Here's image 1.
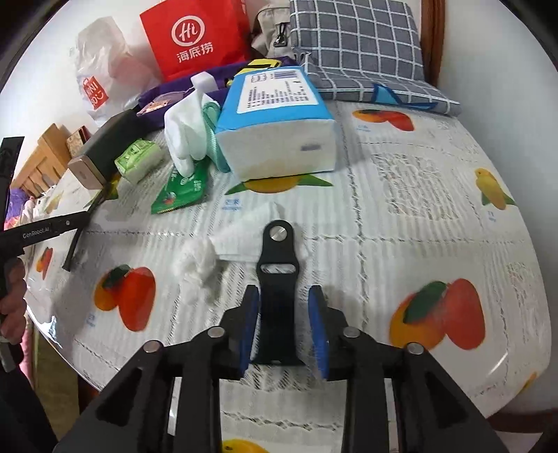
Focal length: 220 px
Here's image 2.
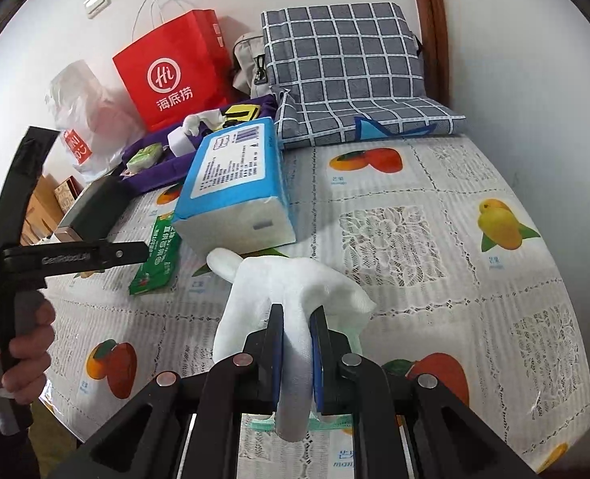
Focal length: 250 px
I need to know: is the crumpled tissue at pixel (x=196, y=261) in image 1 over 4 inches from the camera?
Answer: yes
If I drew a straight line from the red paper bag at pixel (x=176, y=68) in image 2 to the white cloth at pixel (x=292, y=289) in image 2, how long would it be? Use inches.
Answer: Straight-line distance, the red paper bag at pixel (x=176, y=68) in image 2 to the white cloth at pixel (x=292, y=289) in image 2: 20.9 inches.
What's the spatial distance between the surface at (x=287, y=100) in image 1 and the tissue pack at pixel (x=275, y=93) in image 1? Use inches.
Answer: Measured point to point, the surface at (x=287, y=100) in image 1 and the tissue pack at pixel (x=275, y=93) in image 1 are 0.9 inches apart.
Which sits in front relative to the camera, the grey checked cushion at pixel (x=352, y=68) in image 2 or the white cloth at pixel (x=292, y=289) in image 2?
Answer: Weighing the grey checked cushion at pixel (x=352, y=68) in image 2 against the white cloth at pixel (x=292, y=289) in image 2 for camera distance, the nearer is the white cloth.
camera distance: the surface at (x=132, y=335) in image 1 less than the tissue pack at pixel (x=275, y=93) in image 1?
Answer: yes
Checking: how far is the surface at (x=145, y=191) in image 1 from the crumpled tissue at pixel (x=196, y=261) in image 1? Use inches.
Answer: Taking depth into account, the surface at (x=145, y=191) in image 1 and the crumpled tissue at pixel (x=196, y=261) in image 1 are 4.9 inches apart.
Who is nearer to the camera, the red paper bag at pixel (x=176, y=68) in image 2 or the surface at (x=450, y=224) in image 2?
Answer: From the camera's viewpoint, the closer of the red paper bag at pixel (x=176, y=68) in image 2 and the surface at (x=450, y=224) in image 2 is the surface at (x=450, y=224) in image 2.
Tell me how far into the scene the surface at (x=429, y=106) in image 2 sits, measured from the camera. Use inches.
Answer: The distance between the lens and the surface at (x=429, y=106) in image 2 is 11.3 inches.
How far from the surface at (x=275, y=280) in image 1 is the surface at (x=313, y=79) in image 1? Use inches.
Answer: Between the surface at (x=313, y=79) in image 1 and the surface at (x=275, y=280) in image 1, the distance is 10.8 inches.
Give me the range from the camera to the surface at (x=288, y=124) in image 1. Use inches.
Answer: From where the picture was taken, the surface at (x=288, y=124) in image 1 is about 5.4 inches away.
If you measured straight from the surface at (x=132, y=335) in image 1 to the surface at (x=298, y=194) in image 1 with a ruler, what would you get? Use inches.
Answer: The distance from the surface at (x=132, y=335) in image 1 to the surface at (x=298, y=194) in image 1 is 6.8 inches.
